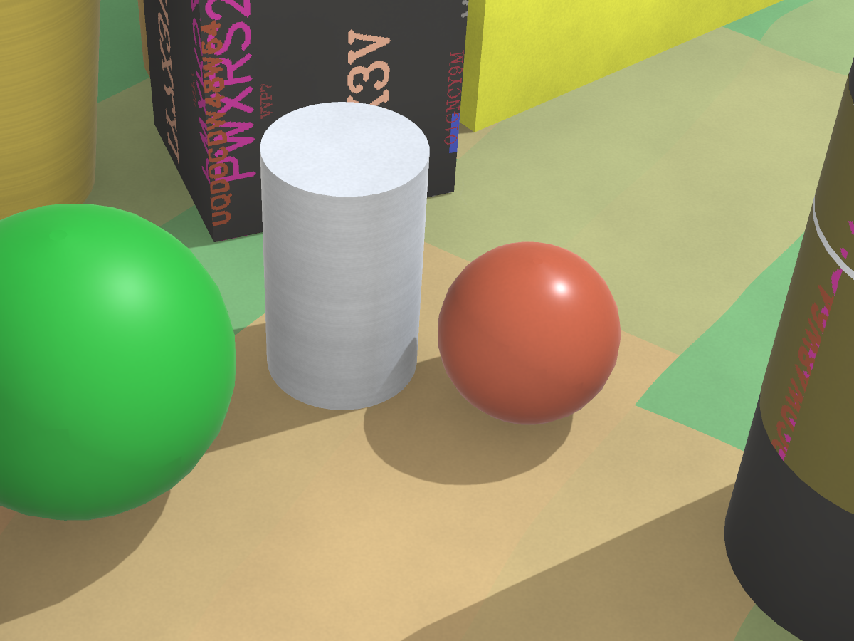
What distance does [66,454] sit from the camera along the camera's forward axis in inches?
10.71

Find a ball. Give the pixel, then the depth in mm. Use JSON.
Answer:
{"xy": [529, 332], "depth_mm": 311}

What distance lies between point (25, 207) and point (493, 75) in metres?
0.143

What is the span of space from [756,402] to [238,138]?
148mm

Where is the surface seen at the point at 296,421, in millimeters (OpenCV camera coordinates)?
(-31, 24, 337)

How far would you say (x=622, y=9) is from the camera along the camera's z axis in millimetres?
451

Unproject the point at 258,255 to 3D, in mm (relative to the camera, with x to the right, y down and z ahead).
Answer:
(-46, -18, 384)

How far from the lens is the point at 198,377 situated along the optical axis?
28.3 cm

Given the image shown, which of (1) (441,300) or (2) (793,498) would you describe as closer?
(2) (793,498)

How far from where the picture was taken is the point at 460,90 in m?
0.388

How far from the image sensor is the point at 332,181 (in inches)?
11.96

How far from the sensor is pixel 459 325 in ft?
1.048

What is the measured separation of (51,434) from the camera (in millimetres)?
270

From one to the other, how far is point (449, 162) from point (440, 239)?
24 mm

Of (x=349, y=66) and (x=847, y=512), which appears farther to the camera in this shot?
(x=349, y=66)

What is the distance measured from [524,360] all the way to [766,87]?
0.644 ft

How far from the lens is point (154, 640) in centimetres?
28.8

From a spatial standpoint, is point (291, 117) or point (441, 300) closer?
point (291, 117)
